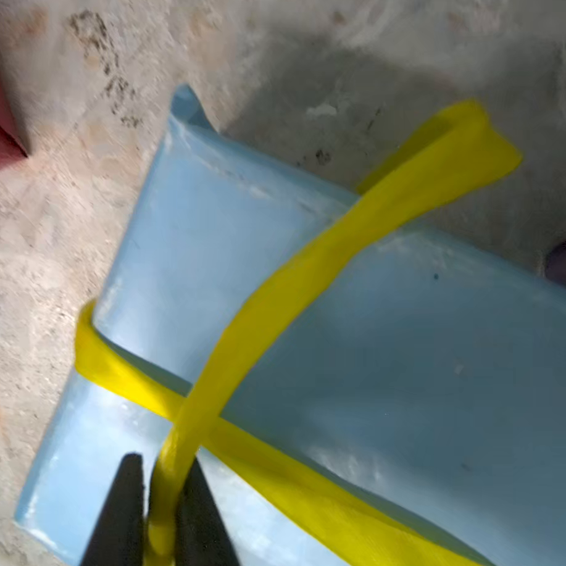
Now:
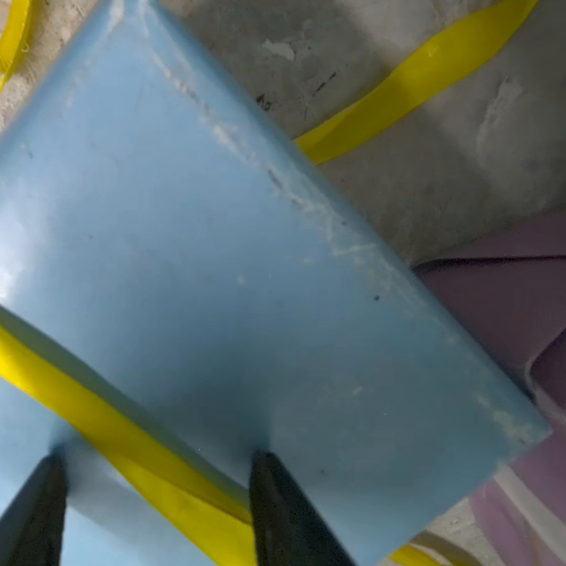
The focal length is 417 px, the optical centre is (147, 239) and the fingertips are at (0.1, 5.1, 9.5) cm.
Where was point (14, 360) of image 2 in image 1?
[155, 394]
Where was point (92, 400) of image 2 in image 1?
[218, 420]
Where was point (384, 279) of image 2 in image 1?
[437, 259]
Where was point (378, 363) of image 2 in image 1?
[466, 335]
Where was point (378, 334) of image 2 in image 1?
[451, 308]
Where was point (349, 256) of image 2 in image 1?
[394, 248]
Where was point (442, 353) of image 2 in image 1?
[534, 313]
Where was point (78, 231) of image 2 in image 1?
[179, 288]
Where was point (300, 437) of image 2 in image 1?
[421, 427]
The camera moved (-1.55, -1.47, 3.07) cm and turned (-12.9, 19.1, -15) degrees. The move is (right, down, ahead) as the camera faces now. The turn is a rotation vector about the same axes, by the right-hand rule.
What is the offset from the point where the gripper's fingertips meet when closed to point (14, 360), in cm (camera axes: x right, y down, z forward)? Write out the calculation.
In image 1: (155, 394)
Lens distortion: small
Without the rotation = (155, 394) rotated by (12.9, -19.1, 15) degrees = (-13, 279)
Shift in y = 279 - 360 = -81 px
Pixels from centre = 279 - 239 = 40 px
Depth = (focal length · move down - pixels from centre · move ahead) / shift = (417 · (-1.47) - 40 · 3.07) / (-81) = (-612.99 - 122.8) / (-81) = -735.79 / (-81) = 9.1 cm
Right of the camera = (x - centre x) · depth / focal length = (14 - 147) · 9.1 / 417 = -2.9 cm
Down from the camera = (y - centre y) · depth / focal length = (360 - 239) · 9.1 / 417 = 2.6 cm
From the fingertips = (right, down, depth) - fingertips = (-2.9, 2.6, 9.1) - (0.1, 5.1, 9.5) = (-3.0, -2.5, -0.4) cm
Between the fingers? no
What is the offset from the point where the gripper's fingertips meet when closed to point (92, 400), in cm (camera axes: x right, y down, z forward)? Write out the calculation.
In image 1: (218, 420)
Lens distortion: small
Without the rotation = (218, 420) rotated by (12.9, -19.1, 15) degrees = (44, 312)
Shift in y = 312 - 400 = -88 px
Pixels from centre = 312 - 239 = 73 px
Depth = (focal length · move down - pixels from centre · move ahead) / shift = (417 · (-1.47) - 73 · 3.07) / (-88) = (-612.99 - 224.11) / (-88) = -837.1 / (-88) = 9.5 cm
Right of the camera ≈ -1.3 cm
Down from the camera ≈ 3.4 cm
From the fingertips = (right, down, depth) - fingertips = (-1.3, 3.4, 9.5) - (0.1, 5.1, 9.5) = (-1.4, -1.7, 0.0) cm
Between the fingers? maybe
